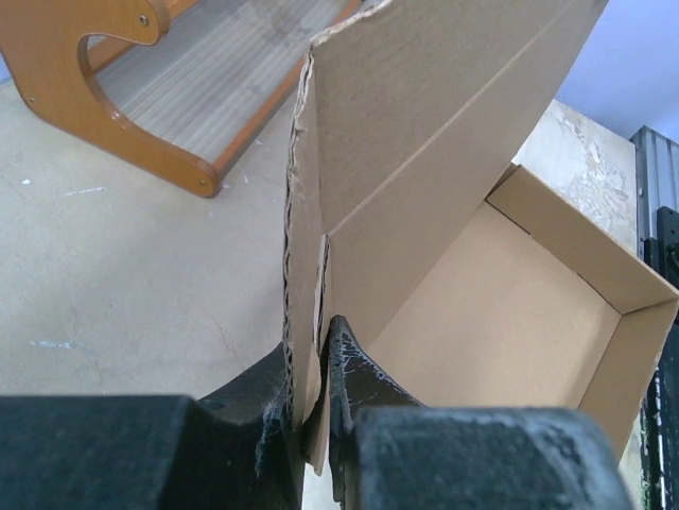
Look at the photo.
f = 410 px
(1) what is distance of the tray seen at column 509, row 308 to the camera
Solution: 414 millimetres
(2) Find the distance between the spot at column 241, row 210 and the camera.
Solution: 395 millimetres
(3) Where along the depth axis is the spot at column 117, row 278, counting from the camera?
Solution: 328 millimetres
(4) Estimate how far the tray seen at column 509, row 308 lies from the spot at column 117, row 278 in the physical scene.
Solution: 360 millimetres
